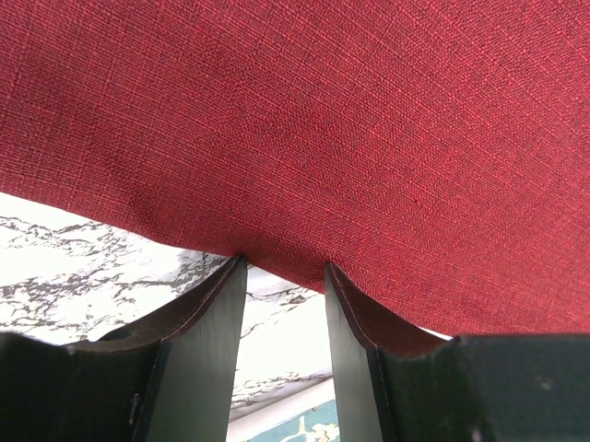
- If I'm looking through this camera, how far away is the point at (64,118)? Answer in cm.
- 11.0 cm.
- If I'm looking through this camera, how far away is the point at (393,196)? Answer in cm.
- 15.3 cm.
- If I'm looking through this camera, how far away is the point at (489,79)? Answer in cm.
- 13.3 cm.
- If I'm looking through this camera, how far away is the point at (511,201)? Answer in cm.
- 16.6 cm.
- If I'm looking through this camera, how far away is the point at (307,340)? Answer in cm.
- 18.8 cm.
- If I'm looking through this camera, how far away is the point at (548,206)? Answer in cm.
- 17.3 cm.
